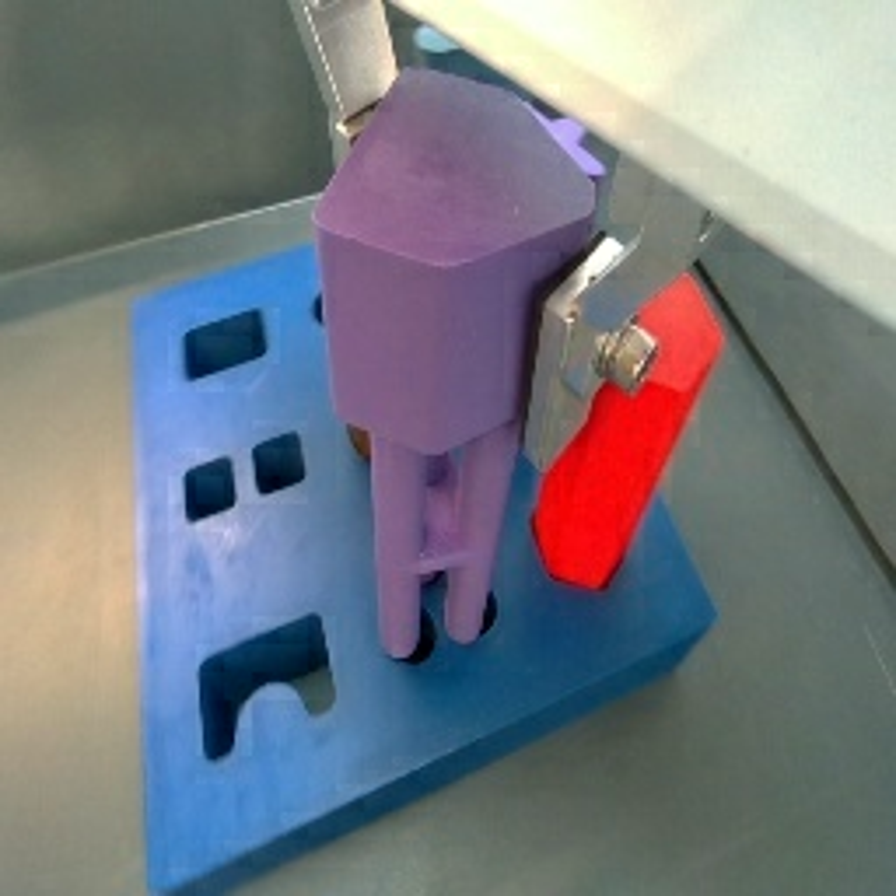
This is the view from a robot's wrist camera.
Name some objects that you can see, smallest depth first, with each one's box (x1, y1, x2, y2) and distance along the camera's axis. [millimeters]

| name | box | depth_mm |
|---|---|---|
| purple plastic part | [315, 70, 595, 658] | 114 |
| red plastic block | [532, 276, 724, 588] | 194 |
| blue board with holes | [133, 248, 714, 892] | 208 |

